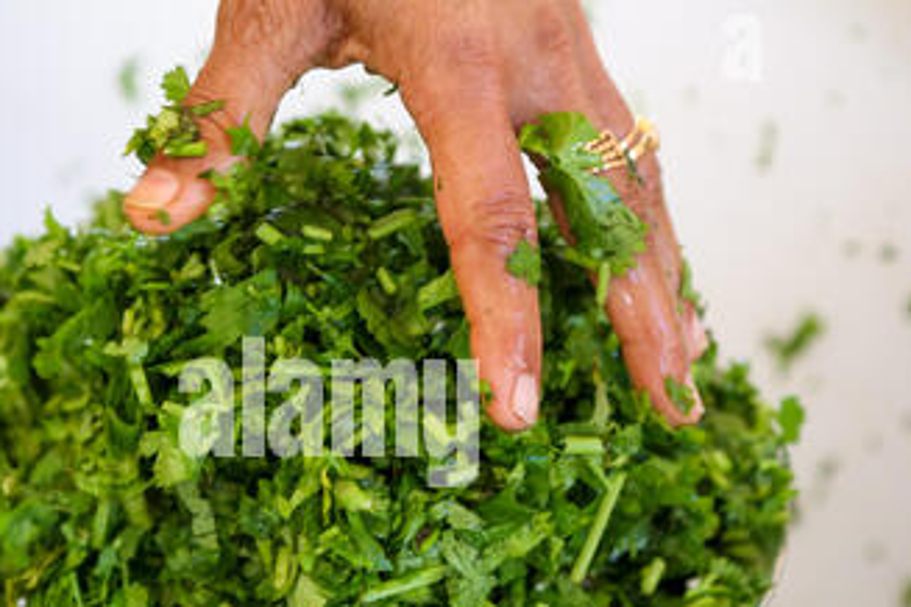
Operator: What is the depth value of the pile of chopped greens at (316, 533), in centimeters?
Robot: 33.4 centimeters
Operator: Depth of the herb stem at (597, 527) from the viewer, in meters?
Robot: 0.357 meters
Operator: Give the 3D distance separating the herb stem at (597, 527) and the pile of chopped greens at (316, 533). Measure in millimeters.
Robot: 69 millimeters
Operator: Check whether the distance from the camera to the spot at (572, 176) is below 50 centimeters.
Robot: Yes
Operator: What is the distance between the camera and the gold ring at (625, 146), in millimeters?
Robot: 365 millimeters
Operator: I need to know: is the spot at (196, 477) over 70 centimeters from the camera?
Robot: No
